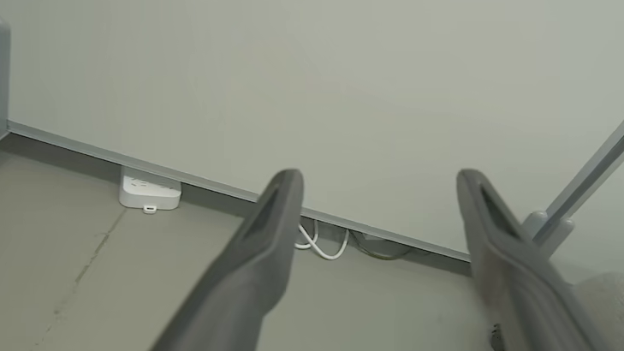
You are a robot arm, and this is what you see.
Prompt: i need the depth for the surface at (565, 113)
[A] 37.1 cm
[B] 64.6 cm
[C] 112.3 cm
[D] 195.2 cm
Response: [B]

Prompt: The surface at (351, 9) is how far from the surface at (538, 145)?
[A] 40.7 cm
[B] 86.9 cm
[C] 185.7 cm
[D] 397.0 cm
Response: [A]

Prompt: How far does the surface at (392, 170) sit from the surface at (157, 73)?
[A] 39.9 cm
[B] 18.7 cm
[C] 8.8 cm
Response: [A]

